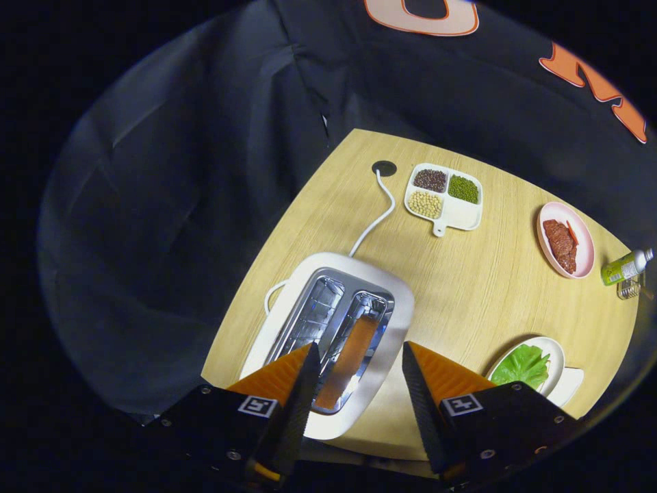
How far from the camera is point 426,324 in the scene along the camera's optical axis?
320 millimetres

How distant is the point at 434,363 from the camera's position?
0.098 metres

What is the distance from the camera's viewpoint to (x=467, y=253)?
35.6 centimetres

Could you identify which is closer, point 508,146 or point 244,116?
point 508,146

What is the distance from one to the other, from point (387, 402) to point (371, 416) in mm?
42

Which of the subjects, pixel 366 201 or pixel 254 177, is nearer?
pixel 366 201

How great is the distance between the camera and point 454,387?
2.74 inches

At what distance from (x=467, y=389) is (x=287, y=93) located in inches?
33.46

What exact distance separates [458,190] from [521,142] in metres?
0.296

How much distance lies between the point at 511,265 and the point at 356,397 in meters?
0.383

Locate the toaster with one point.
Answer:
(335, 335)

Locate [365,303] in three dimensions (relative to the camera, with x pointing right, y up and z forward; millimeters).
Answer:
(35, -63, 207)

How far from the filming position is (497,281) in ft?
1.043

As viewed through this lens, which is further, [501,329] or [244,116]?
[244,116]

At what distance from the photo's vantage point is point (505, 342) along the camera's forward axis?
0.869 ft

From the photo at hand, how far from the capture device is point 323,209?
465mm

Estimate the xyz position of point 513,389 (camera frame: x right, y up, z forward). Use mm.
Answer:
(72, -67, 47)

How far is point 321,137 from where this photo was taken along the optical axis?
796 mm
